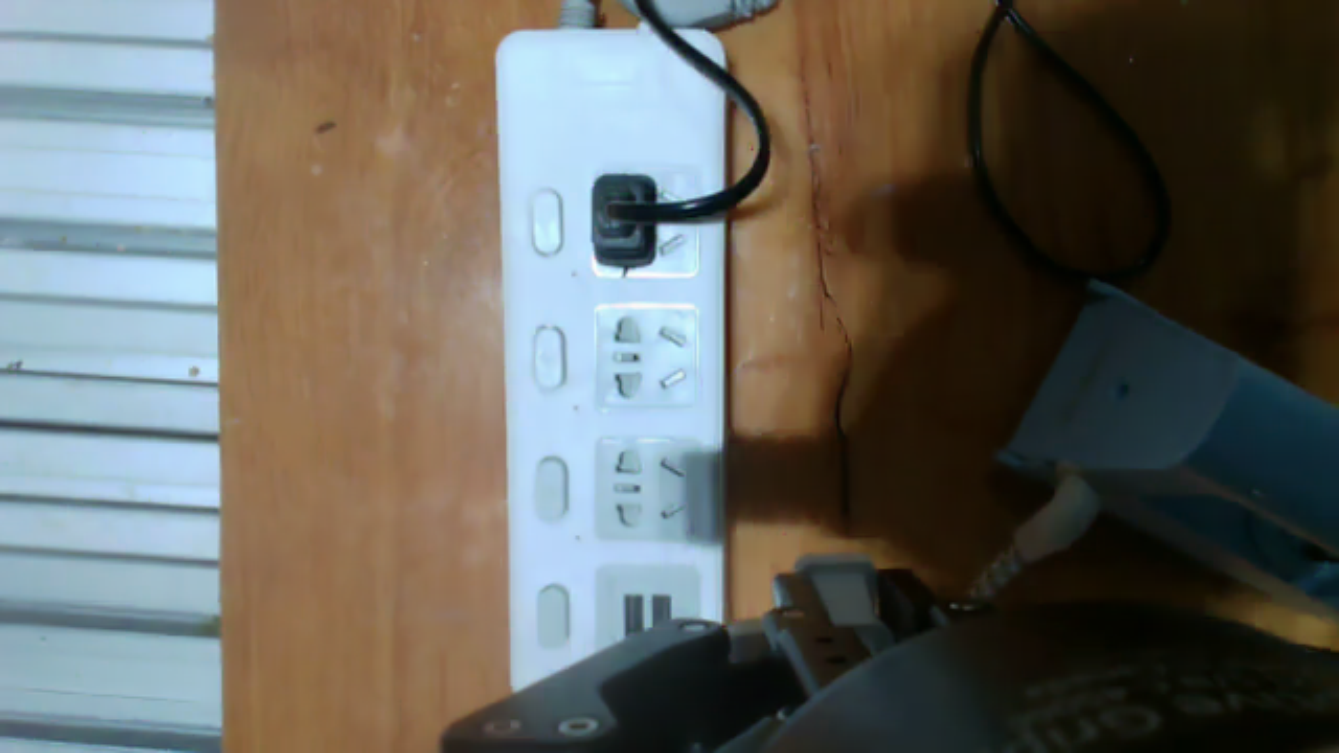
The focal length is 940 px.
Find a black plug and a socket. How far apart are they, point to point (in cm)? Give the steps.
Black plug: at (624, 239), depth ≈ 28.4 cm
Socket: at (643, 333), depth ≈ 28.9 cm
Difference in the image plane ≈ 2.9 cm
Depth difference = 28.9 - 28.4 = 0.5 cm
Distance = √(difference in the image plane² + depth difference²) = √(2.9² + 0.5²) = 2.9 cm
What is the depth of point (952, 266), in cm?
31.5
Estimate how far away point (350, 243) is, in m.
0.320
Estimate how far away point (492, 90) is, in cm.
31.2
